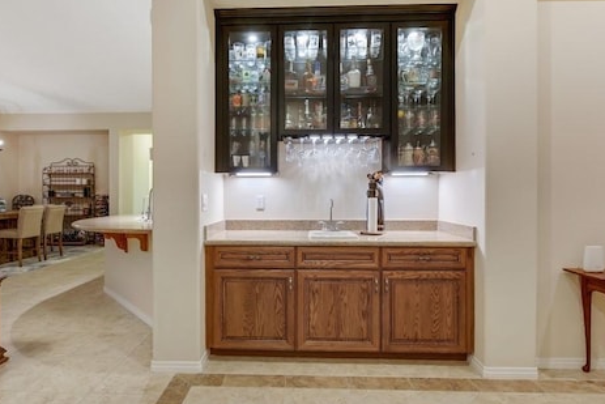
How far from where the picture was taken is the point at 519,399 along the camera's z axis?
2.44 meters

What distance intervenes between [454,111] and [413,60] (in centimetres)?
52

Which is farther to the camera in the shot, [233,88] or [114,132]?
[114,132]

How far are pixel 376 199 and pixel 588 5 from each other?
6.52 feet

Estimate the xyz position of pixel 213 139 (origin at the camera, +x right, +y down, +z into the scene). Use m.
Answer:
(-0.71, -0.50, 3.05)

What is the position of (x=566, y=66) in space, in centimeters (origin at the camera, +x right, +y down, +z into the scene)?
(185, -96, 283)

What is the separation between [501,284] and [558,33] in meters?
1.81

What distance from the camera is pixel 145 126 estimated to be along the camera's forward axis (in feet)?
26.5

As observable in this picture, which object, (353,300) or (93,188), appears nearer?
(353,300)

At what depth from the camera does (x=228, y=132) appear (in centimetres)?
308

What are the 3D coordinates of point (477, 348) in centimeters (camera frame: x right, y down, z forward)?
(121, 102, 280)

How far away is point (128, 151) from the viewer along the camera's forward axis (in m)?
8.44

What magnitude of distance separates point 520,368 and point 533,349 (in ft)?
0.49

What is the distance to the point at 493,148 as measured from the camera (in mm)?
2675

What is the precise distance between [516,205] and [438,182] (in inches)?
31.5

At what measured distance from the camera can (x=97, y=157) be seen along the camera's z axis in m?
8.90

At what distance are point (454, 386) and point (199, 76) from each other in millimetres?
2642

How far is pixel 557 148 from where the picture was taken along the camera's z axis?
9.34 feet

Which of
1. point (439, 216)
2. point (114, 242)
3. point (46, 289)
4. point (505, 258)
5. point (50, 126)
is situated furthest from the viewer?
point (50, 126)

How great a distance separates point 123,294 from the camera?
4.28 metres

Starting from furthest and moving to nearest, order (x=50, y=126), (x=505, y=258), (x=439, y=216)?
(x=50, y=126) → (x=439, y=216) → (x=505, y=258)

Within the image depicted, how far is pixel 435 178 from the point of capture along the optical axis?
11.3 ft
